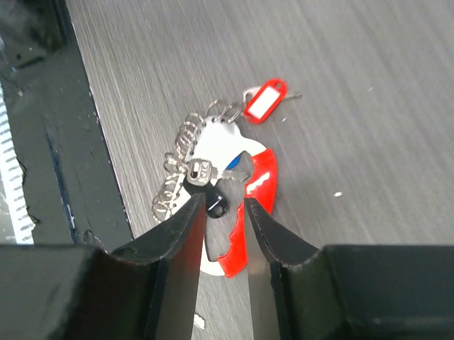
What is the Euclidean distance from the gripper fingertips to the clip @ (259, 185), in cm? Answer: Roughly 9.5 cm.
In the direction the gripper is pointing, how far off is the keys @ (198, 170), in cm? Answer: Roughly 8.3 cm.
How much does the wrist need to advance for the fingertips to be even with the red tag @ (263, 100), in cm? Answer: Roughly 12.6 cm.
Follow the gripper's pointing line: does it get within 4 cm of the keys @ (198, 170)? (Y/N) Answer: N.
Could you work out how far sideways the hand has to go to line up with the red tag @ (263, 100), in cm? Answer: 3.4 cm to the right.
